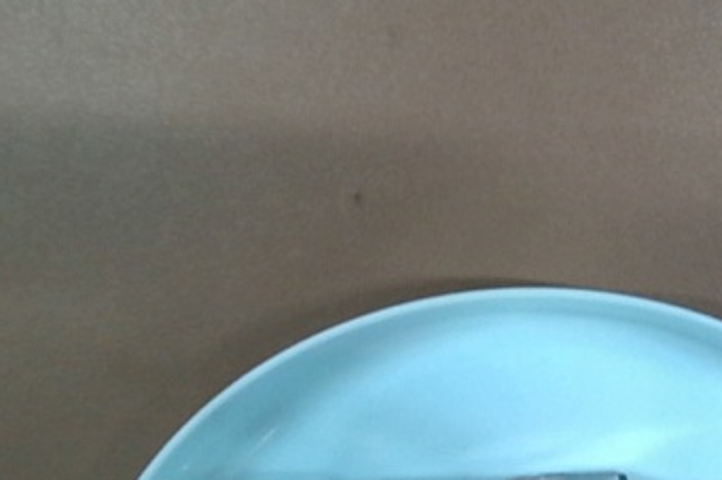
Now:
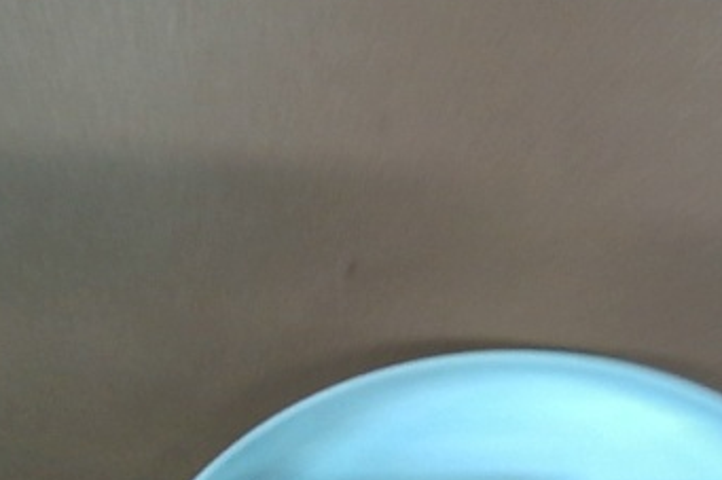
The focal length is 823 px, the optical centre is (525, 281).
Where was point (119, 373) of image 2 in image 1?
[101, 311]
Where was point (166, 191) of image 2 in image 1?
[153, 108]
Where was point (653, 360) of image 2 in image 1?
[690, 304]
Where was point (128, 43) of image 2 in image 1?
out of view
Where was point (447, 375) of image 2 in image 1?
[463, 315]
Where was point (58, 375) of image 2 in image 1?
[34, 313]
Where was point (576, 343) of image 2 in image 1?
[606, 284]
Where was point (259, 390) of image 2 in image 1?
[255, 332]
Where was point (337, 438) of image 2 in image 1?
[340, 386]
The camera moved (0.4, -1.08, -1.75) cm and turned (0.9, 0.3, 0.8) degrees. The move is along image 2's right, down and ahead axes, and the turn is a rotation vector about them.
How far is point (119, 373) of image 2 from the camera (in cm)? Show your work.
Match in image 1: (101, 311)
Lens distortion: small
With the camera's turn undone = (101, 311) rotated by (-0.9, -0.3, -0.8) degrees = (96, 330)
Shift in y = 330 - 373 = -43 px
Pixels from centre = 330 - 281 = 49 px
Depth = (focal length * move down - pixels from centre * move ahead) / shift = (823 * (-1.08) - 49 * (-1.75)) / (-43) = (-888.84 - (-85.75)) / (-43) = -803.09 / (-43) = 18.7 cm
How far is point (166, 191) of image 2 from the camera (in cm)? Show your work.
Match in image 1: (153, 108)
Lens distortion: small
With the camera's turn undone = (153, 108) rotated by (-0.9, -0.3, -0.8) degrees = (147, 126)
Shift in y = 126 - 191 = -65 px
Pixels from centre = 126 - 281 = -155 px
Depth = (focal length * move down - pixels from centre * move ahead) / shift = (823 * (-1.08) - (-155) * (-1.75)) / (-65) = (-888.84 - 271.25) / (-65) = -1160.09 / (-65) = 17.8 cm
